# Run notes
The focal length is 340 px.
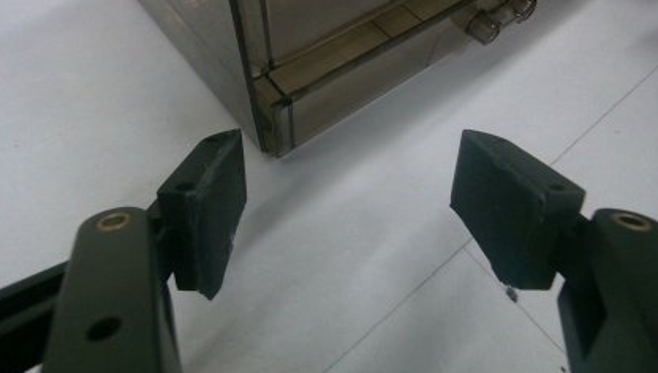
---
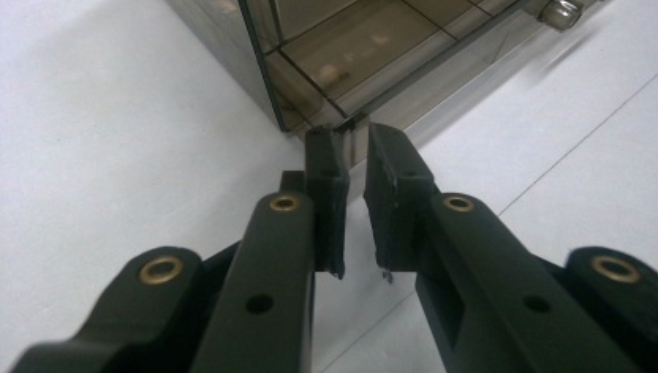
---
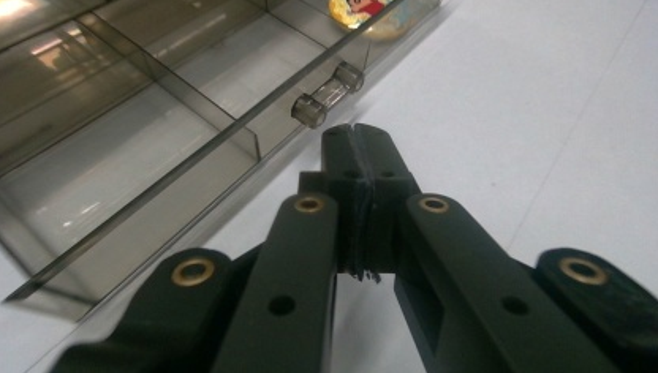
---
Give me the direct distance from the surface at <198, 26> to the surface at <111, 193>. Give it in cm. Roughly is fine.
9 cm

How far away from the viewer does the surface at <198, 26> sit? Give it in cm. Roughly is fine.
16 cm

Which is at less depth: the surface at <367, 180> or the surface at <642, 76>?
the surface at <367, 180>

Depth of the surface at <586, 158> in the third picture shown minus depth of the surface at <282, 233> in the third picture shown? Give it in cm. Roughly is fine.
8 cm

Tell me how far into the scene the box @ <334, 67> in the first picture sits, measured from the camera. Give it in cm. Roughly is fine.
11 cm

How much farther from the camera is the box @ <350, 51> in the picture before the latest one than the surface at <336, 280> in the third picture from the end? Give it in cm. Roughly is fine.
3 cm

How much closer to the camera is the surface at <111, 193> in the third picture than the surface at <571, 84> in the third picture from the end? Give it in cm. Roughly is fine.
3 cm

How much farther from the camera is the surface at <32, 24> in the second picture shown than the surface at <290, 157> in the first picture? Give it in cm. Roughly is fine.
3 cm

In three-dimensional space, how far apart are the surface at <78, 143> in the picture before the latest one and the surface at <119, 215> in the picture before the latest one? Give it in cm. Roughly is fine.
4 cm

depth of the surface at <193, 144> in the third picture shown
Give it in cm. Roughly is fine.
14 cm

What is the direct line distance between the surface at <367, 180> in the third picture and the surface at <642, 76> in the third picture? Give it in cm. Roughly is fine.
19 cm

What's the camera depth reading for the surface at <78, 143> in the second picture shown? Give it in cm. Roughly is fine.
13 cm

